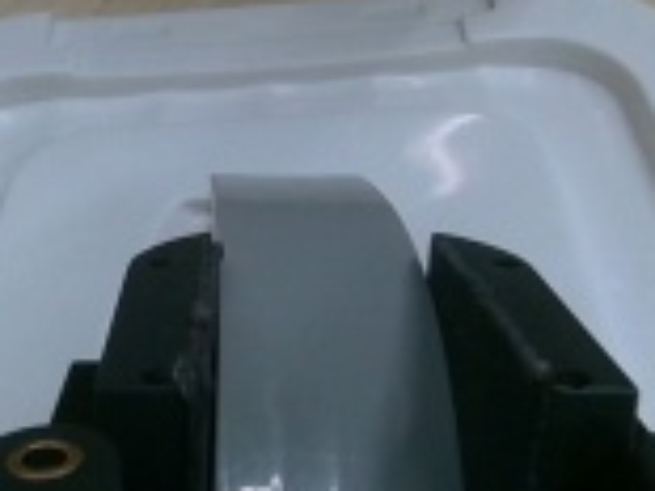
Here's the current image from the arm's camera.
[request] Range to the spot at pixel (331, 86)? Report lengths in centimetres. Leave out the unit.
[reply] 20.2
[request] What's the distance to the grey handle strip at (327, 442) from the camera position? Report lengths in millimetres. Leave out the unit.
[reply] 86
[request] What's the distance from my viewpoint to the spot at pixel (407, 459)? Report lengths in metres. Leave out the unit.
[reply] 0.087
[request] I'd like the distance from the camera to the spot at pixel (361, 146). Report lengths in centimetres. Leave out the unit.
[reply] 19.3
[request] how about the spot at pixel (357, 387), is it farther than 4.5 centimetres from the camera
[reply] yes
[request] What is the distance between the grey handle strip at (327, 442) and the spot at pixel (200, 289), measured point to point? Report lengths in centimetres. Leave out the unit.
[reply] 2.0
